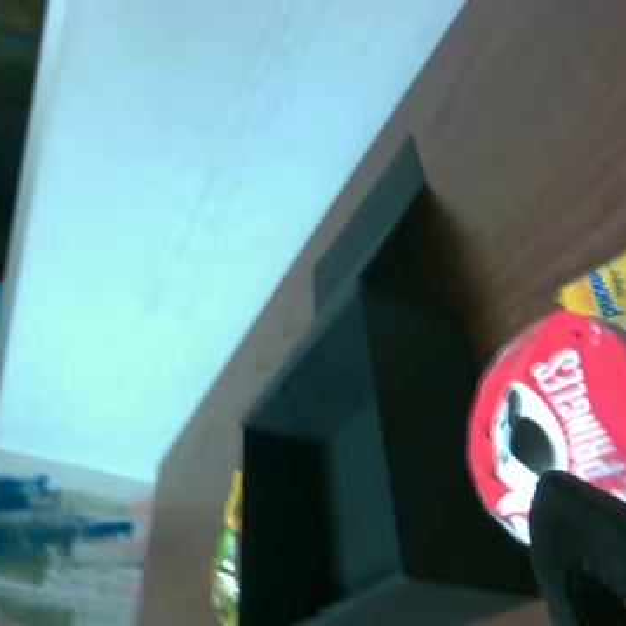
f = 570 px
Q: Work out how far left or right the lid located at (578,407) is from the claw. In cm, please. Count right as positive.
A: 9.2
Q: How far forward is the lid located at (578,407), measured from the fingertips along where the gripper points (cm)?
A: 6.2
